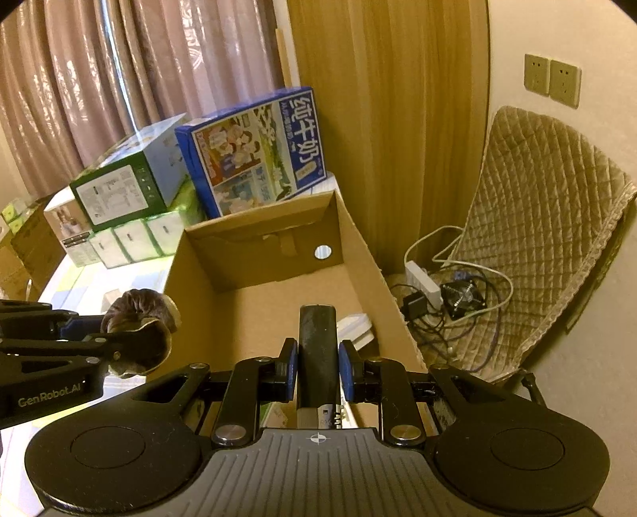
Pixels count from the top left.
1. distance from camera to the slim dark stick near (317, 342), in meters? Just the number.
0.144
2. Give the depth of the spot at pixel (225, 229) relative to the camera. Give it in meters. Just the number.
0.385
3. Tell me the distance between the camera and the spot at pixel (417, 295). Give it in meters. Just the number.
0.743
4. Work out how far the spot at pixel (175, 402) is from the camera's viewpoint. Give it in meters. Just the number.
0.065
5. Estimate how far from the lens the spot at pixel (165, 234) is. Give it in meters. Just the number.
0.528
6. farther from camera: the spot at pixel (413, 363) than the spot at pixel (496, 362)? Yes or no?
no
7. Now find how far the spot at pixel (175, 402) is from the slim dark stick near (317, 342). Give it in meters. Just the number.
0.087
